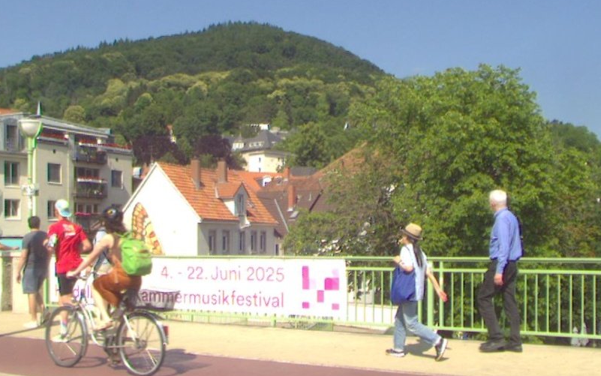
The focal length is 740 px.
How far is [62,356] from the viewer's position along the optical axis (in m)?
7.82

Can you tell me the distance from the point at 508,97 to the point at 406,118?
16.4 feet

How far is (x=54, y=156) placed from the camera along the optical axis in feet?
184

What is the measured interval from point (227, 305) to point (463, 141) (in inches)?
790

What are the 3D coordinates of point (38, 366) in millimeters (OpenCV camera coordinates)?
(-2848, 1863, 7764)

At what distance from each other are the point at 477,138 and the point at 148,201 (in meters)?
29.3

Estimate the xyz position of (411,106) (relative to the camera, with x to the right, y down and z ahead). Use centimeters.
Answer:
(512, -361, 3479)

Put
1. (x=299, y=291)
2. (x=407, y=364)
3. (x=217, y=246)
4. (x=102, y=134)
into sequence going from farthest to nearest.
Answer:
(x=102, y=134)
(x=217, y=246)
(x=299, y=291)
(x=407, y=364)

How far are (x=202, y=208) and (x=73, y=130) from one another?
15.6 meters

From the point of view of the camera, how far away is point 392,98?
35.0 m

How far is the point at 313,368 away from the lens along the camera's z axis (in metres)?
7.61

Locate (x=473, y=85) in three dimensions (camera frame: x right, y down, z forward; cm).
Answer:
(771, -433, 3380)

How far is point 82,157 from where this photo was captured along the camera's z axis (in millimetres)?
58287

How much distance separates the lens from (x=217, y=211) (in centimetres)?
5340

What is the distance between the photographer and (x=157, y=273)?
7.25 meters

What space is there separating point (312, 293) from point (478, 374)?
3737 mm

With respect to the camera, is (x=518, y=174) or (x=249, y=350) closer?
(x=249, y=350)

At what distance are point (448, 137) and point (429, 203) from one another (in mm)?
2644

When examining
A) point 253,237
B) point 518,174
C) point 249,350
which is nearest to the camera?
point 249,350

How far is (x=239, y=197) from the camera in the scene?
5651cm

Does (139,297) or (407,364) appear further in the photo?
(407,364)

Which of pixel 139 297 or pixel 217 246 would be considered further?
pixel 217 246

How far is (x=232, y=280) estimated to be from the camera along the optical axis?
11412 mm
